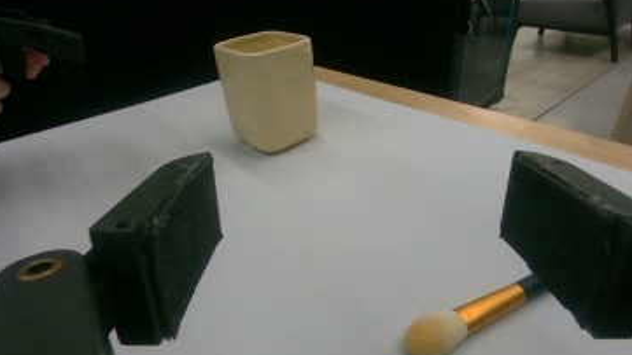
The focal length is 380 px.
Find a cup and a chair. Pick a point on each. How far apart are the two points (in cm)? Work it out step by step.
Cup: pixel (268, 88), depth ~ 37.5 cm
Chair: pixel (594, 2), depth ~ 273.5 cm
Gap in the image plane ~ 230.7 cm
Depth gap = 273.5 - 37.5 = 236.0 cm
Straight-line distance = sqrt(gap in the image plane**2 + depth gap**2) = sqrt(230.7**2 + 236.0**2) = 330.0 cm
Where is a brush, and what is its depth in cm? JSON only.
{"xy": [470, 317], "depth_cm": 21.5}
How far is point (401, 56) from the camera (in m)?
1.51
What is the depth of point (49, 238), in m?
0.32
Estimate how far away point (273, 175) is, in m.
0.38
